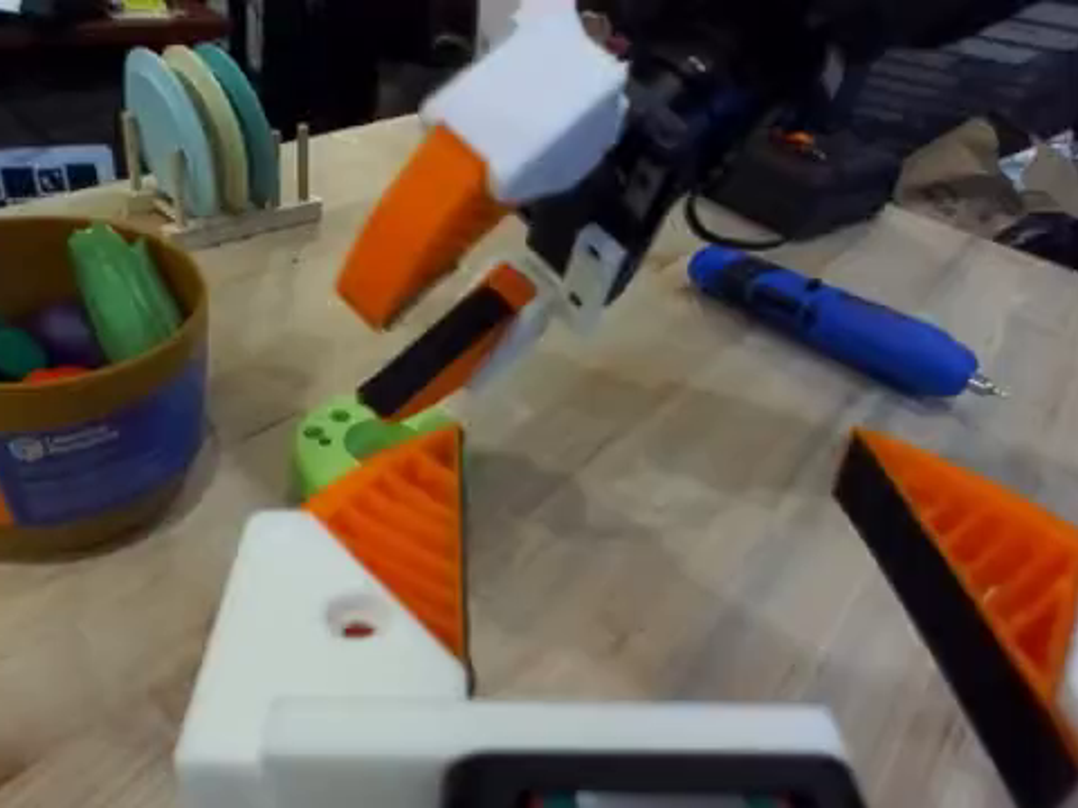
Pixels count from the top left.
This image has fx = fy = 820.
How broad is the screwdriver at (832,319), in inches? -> I'd estimate 1.7 in.
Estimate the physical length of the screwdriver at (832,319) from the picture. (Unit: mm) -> 226 mm, roughly.
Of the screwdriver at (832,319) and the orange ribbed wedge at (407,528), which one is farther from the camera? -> Looks like the screwdriver.
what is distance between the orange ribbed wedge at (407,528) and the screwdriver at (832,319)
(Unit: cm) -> It comes to 50.9 cm.
